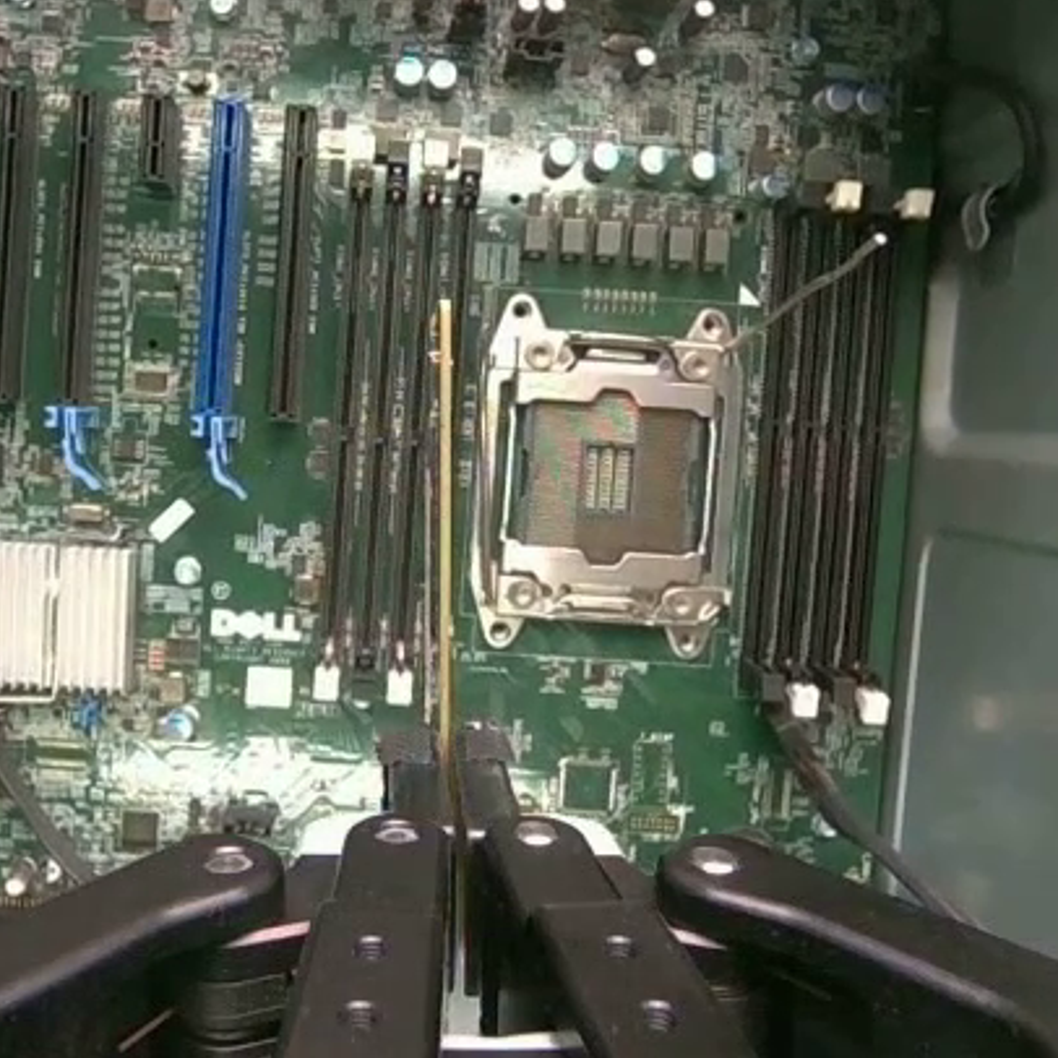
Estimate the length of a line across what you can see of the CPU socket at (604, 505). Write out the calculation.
Real span ~ 8.4 cm
Endpoints: (597, 620), (616, 334)
Span in the image = sqrt((616 - 597)**2 + (620 - 334)**2) = 287 px
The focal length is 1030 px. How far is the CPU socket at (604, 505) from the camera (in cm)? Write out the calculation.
Distance from the camera = focal length * real span / span in the image = 1030 * 8.4 / 287 = 30.1 cm
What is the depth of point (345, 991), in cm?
7.8
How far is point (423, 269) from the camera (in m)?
0.298
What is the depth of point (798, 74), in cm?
30.1
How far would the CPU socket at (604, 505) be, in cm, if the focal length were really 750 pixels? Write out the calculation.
Distance from the camera = focal length * real span / span in the image = 750 * 8.4 / 287 = 22.0 cm
